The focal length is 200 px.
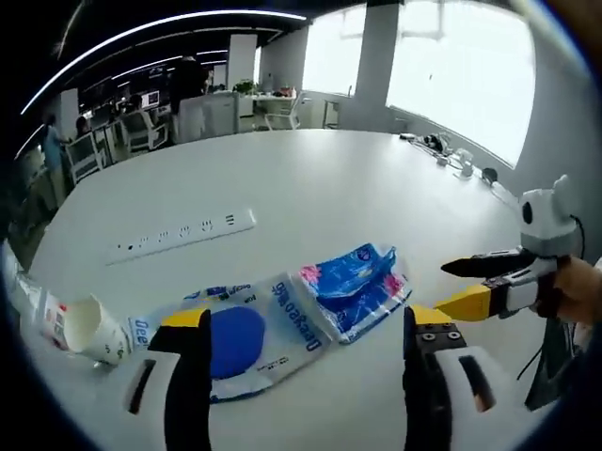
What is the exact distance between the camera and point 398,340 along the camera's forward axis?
18.7 cm

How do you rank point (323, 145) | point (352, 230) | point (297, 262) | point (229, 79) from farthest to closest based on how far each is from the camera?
point (229, 79) → point (323, 145) → point (352, 230) → point (297, 262)

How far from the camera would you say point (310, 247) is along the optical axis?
0.29 meters

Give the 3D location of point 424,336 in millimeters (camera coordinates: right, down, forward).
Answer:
(54, 52, 68)

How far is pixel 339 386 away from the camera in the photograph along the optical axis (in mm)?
146

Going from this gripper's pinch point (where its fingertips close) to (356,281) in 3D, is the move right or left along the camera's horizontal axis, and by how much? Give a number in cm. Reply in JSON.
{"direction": "right", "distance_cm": 6.0}

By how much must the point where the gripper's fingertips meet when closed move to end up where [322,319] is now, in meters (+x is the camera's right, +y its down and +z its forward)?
(0.017, 0.045, 0.056)

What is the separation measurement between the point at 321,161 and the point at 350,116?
2.65m

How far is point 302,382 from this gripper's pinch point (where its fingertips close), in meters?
0.11

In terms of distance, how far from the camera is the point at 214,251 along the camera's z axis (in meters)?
0.27

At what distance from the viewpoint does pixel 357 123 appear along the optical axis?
102.83 inches

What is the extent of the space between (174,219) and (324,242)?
10.77 inches

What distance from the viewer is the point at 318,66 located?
298.2 centimetres

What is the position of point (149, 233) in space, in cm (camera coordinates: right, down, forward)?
(-28.4, 1.8, 27.1)

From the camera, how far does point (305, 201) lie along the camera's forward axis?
1.271 feet

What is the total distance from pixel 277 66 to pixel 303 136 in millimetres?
5291

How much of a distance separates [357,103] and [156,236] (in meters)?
3.02

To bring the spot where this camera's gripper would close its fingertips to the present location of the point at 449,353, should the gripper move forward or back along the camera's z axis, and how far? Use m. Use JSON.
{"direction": "back", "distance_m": 0.072}

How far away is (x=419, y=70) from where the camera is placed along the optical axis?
4.945 feet

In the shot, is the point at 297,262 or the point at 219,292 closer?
the point at 219,292

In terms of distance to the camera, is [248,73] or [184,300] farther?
[248,73]

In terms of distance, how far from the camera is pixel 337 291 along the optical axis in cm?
20.8

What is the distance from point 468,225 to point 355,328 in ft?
1.45

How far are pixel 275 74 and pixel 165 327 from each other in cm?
613.7

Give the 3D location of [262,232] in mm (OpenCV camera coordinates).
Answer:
(-71, 15, 310)

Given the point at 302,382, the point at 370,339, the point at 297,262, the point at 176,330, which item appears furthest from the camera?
the point at 297,262

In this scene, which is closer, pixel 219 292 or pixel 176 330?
pixel 176 330
